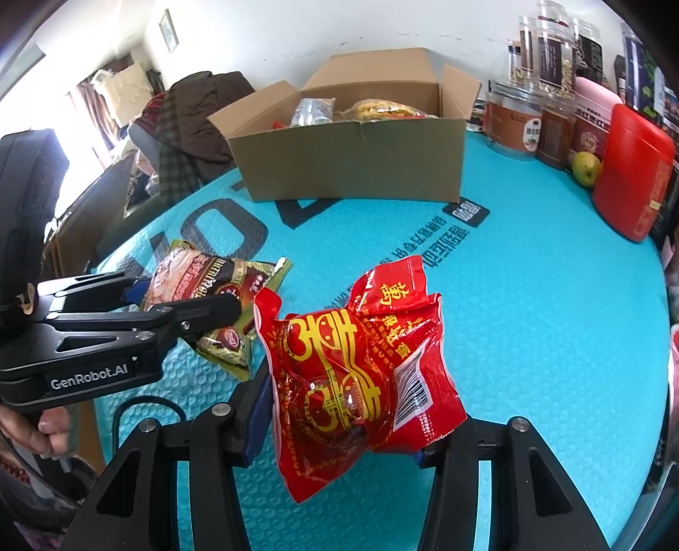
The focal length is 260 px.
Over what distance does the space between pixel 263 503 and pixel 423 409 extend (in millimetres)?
113

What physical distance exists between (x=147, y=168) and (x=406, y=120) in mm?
1715

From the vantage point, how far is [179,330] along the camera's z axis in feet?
0.350

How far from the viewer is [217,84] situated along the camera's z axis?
61.6cm

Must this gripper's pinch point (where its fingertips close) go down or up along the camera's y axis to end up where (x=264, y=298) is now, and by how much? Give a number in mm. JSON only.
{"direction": "up", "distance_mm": 32}

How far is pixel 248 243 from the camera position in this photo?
240 mm

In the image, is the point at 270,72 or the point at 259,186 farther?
the point at 270,72

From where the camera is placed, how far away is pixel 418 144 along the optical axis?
0.186m

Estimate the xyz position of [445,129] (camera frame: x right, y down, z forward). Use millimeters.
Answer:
(89, -130, 169)

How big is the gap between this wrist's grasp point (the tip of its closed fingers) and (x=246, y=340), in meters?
0.054

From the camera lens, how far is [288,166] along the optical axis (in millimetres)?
236

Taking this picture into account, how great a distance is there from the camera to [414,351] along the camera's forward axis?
9.2cm

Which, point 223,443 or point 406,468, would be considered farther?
point 406,468

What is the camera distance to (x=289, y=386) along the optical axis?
9.9 centimetres

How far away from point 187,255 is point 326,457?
13.2 cm

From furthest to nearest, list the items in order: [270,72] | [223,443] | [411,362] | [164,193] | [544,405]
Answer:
[270,72] → [164,193] → [544,405] → [411,362] → [223,443]

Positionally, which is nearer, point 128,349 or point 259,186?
point 128,349

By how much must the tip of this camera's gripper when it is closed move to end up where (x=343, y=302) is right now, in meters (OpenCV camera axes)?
(0.005, -0.027, 0.051)

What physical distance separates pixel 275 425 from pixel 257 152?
0.793 feet

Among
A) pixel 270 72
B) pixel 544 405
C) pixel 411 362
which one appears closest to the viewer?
pixel 411 362

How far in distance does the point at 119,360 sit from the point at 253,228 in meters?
0.209

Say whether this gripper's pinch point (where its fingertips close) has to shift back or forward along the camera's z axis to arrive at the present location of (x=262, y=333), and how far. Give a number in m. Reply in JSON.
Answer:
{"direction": "back", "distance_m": 0.020}

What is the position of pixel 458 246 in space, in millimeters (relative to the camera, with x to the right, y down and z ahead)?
(100, -35, 193)

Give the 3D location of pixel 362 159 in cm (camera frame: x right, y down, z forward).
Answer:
(2.4, -11.6, 21.2)

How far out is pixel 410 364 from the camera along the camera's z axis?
0.085 meters

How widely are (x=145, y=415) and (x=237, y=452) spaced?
15.2 cm

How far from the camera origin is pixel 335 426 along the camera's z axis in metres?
0.086
